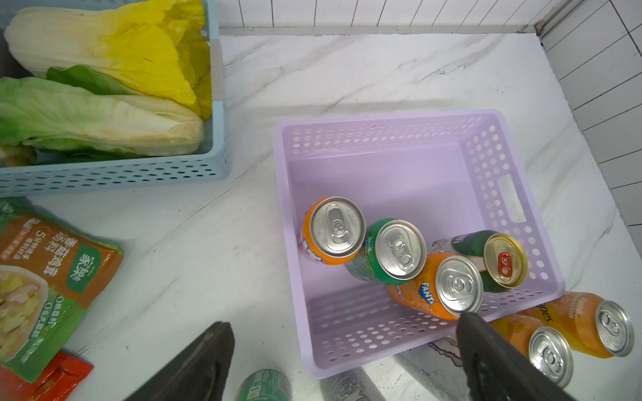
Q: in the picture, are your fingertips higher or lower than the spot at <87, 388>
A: In the picture, the fingertips appear higher than the spot at <87, 388>.
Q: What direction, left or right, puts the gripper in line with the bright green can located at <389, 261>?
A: For the bright green can located at <389, 261>, it's right.
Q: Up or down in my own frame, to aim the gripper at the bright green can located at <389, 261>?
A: In gripper coordinates, the vertical direction toward the bright green can located at <389, 261> is down.
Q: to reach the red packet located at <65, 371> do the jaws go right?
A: no
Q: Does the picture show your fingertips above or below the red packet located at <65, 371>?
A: The fingertips appear above the red packet located at <65, 371> in the picture.
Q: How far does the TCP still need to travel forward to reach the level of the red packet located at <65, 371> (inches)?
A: 2.7 inches in the pointing direction.
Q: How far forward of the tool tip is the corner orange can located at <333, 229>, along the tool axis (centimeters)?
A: Around 11.4 centimeters to go.
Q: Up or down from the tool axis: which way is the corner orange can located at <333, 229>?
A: In the tool frame, pointing straight at the corner orange can located at <333, 229> requires the gripper to move down.
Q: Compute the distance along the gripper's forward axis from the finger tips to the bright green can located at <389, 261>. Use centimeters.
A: Looks like 10.5 centimeters.
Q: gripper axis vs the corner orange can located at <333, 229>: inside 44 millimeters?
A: yes
